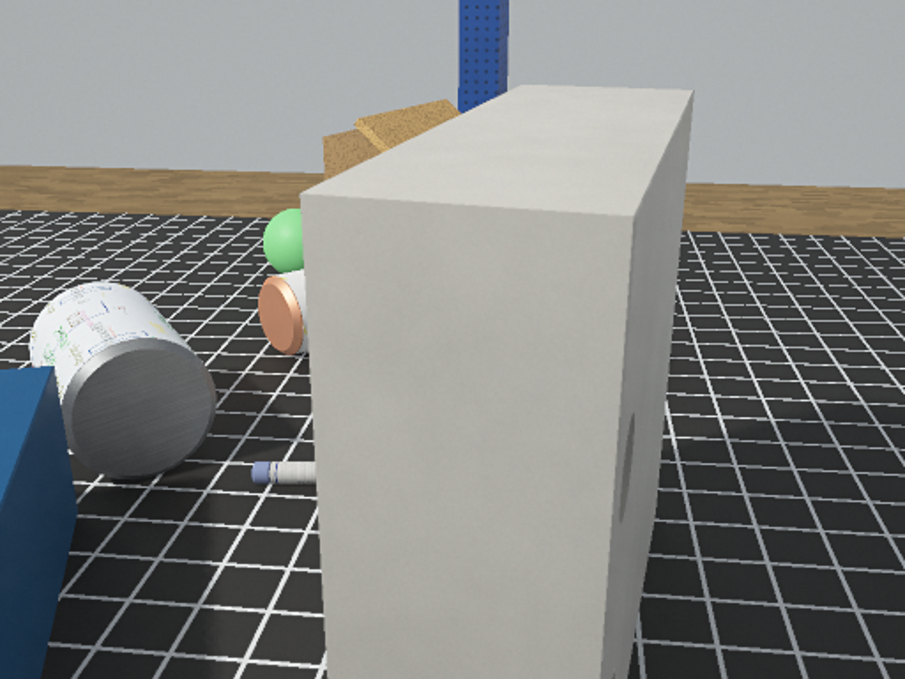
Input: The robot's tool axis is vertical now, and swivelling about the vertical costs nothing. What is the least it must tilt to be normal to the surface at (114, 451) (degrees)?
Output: 90
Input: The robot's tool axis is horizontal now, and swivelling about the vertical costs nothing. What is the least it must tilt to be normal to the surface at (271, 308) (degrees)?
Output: 0
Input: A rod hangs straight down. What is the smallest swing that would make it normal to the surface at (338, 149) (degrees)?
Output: 89
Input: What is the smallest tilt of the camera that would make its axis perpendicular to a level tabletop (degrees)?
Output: 69
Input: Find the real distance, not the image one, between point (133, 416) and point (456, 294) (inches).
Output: 12
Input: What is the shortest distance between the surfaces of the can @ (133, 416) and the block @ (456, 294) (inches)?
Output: 6
